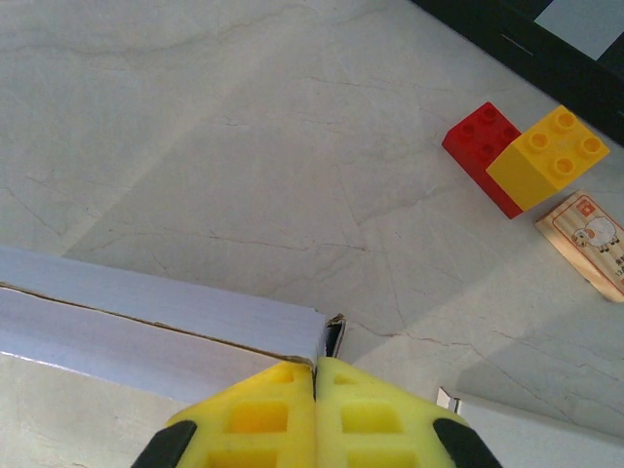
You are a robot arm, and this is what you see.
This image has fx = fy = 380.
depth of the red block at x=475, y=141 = 22.3 cm
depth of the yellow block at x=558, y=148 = 17.9 cm
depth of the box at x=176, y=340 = 9.7 cm
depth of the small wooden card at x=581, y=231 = 21.3 cm
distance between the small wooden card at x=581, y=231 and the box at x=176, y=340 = 22.2 cm
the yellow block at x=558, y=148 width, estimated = 3.1 cm
